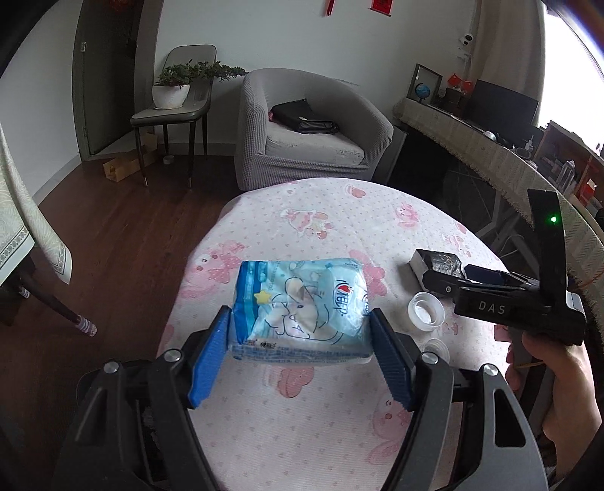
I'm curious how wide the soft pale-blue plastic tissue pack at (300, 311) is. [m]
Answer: 0.069
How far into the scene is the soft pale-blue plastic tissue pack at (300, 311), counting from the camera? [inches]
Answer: 4.3
